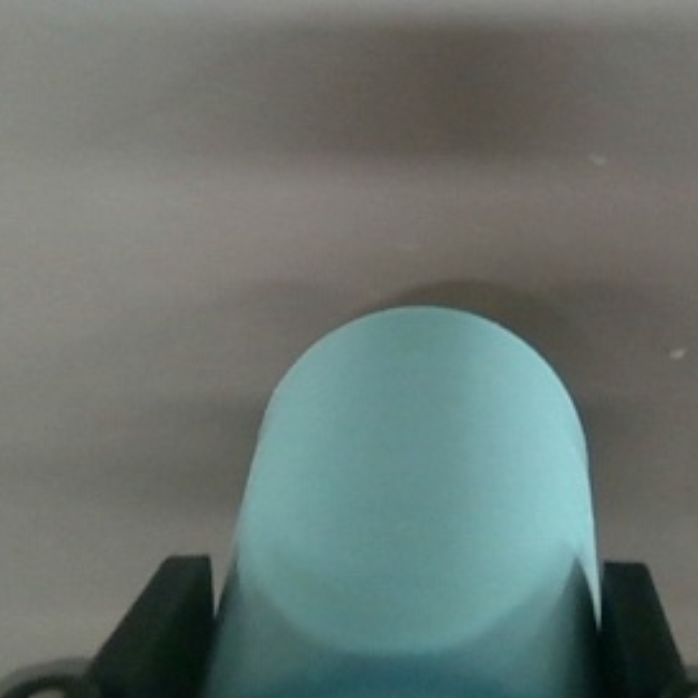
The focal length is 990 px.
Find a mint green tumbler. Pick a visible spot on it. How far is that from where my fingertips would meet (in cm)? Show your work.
Where the fingertips would meet: pixel (412, 610), depth ≈ 16.4 cm
Mint green tumbler: pixel (401, 681), depth ≈ 11.8 cm
Ahead = object depth - fingertip depth = 11.8 - 16.4 = -4.6 cm
Right of the fingertips ≈ 0.2 cm
Down from the fingertips ≈ -0.8 cm
Total distance = √(ahead² + right² + down²) = √((-4.6)² + 0.2² + (-0.8)²) = 4.7 cm
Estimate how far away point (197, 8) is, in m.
0.20
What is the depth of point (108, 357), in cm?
22.6
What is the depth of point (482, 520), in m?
0.14
